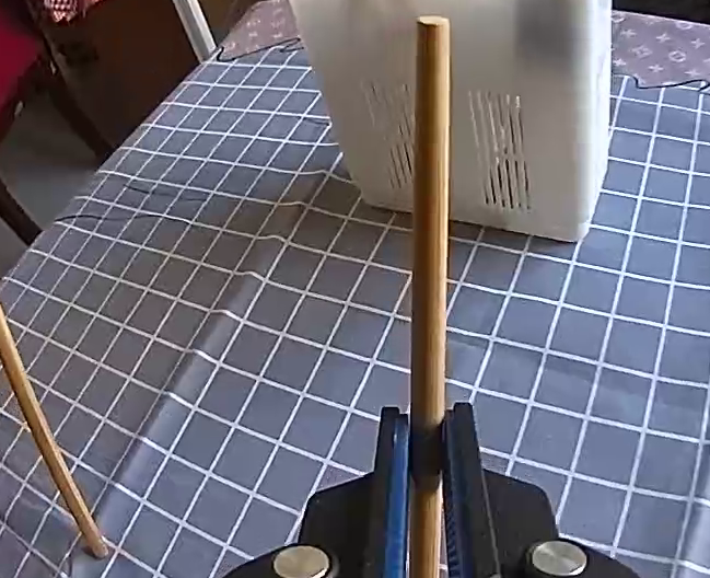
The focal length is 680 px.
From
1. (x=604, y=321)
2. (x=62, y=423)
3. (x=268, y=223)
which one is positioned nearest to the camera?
(x=604, y=321)

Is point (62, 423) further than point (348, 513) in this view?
Yes

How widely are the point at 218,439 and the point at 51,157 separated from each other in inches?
72.35

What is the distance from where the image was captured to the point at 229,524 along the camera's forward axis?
28.9 centimetres

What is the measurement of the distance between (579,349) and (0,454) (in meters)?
0.320

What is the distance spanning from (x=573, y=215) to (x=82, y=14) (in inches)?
54.75

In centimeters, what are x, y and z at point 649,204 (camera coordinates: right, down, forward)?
(15.9, -4.6, 34.0)

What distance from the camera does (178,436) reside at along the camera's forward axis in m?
0.324

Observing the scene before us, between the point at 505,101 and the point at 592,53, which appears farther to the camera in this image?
the point at 505,101

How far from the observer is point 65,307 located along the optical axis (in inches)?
15.92

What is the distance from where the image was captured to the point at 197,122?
1.620ft

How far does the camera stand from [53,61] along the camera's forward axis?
1505 millimetres

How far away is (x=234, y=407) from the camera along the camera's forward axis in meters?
0.327

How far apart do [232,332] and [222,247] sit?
2.60 inches

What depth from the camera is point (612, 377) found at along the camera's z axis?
285mm

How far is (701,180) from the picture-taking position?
0.339 meters

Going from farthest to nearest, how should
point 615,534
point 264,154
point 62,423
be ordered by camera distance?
point 264,154 > point 62,423 > point 615,534

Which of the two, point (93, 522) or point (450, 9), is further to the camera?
point (93, 522)

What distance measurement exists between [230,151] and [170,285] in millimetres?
116

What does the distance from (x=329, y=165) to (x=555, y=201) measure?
158 mm

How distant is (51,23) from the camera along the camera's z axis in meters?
1.342

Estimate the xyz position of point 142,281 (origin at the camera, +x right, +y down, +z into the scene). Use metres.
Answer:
(-0.130, -0.004, 0.399)

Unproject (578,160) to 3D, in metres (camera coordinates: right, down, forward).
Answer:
(0.099, -0.057, 0.286)
